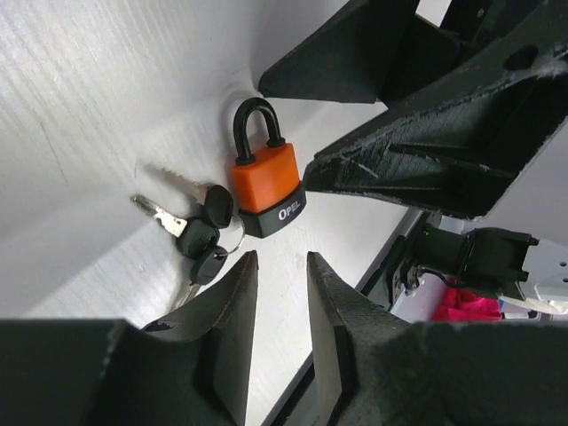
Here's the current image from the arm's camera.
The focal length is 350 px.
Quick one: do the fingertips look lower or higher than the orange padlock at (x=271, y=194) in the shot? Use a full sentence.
In the shot, the fingertips appear lower than the orange padlock at (x=271, y=194).

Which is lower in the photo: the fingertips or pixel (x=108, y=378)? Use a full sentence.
Pixel (x=108, y=378) is lower in the photo.

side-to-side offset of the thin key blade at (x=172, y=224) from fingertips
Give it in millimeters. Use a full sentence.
Measured sideways from the fingers, the position of the thin key blade at (x=172, y=224) is 53 millimeters to the left.

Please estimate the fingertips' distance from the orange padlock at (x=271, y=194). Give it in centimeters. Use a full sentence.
The gap from the gripper tips to the orange padlock at (x=271, y=194) is around 5.2 centimeters.

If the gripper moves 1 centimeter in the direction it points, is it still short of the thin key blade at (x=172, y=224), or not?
Yes

